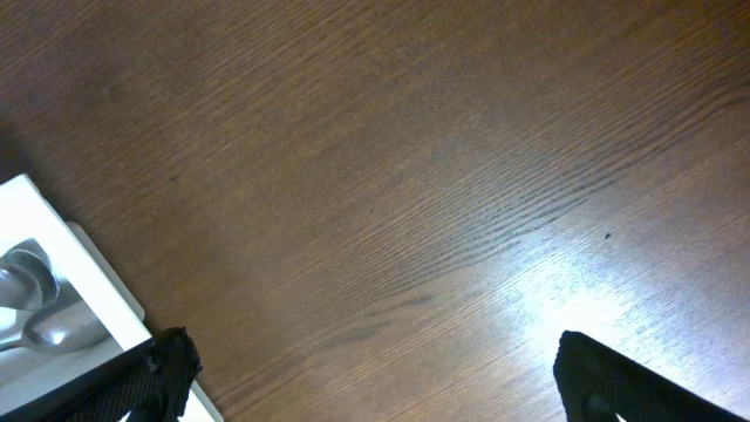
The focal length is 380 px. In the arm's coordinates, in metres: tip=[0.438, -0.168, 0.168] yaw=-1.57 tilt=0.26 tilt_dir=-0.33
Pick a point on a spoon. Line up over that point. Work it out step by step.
Spoon: pixel (29, 287)
Going straight down, the gripper lands at: (351, 215)
Offset right in the image ~ -0.206 m
Offset up in the image ~ -0.042 m
Image right, in the arm's axes = (cos(yaw), sin(yaw)) = (cos(-1.57), sin(-1.57)) = (0.001, -1.000)
Image up, in the arm's axes = (-sin(yaw), cos(yaw)) = (1.000, 0.001)
Move = offset right * image right + offset up * image up = -0.206 * (0.001, -1.000) + (-0.042) * (1.000, 0.001) = (-0.042, 0.206) m
Target = tip + move = (0.438, -0.168) + (-0.042, 0.206) = (0.396, 0.038) m
Distance to move = sqrt((-0.042)**2 + 0.206**2) = 0.210 m
Already lined up (within 0.02 m)? 0.210 >= 0.02, so no
